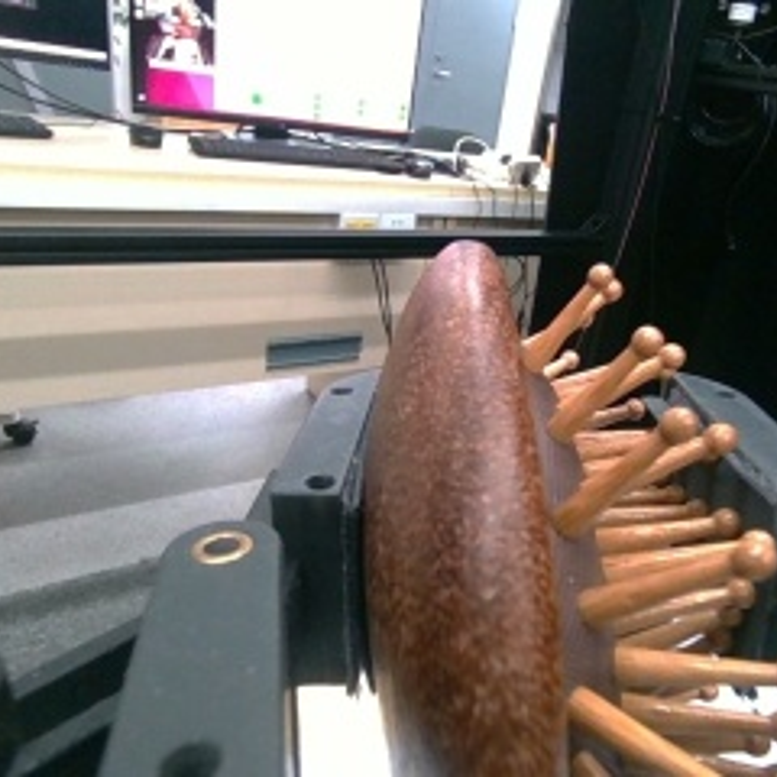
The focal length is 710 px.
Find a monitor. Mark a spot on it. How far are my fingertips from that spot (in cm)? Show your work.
Where the fingertips would meet: at (514, 435), depth ≈ 11.4 cm
Monitor: at (280, 66), depth ≈ 150.6 cm
Forward = object depth - fingertip depth = 150.6 - 11.4 = 139.2 cm
Right of the fingertips ≈ -38.6 cm
Down from the fingertips ≈ -70.3 cm
Straight-line distance = √(forward² + right² + down²) = √(139.2² + (-38.6)² + (-70.3)²) = 160.7 cm
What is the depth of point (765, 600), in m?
0.08
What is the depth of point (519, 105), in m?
4.79
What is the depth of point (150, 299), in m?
1.26
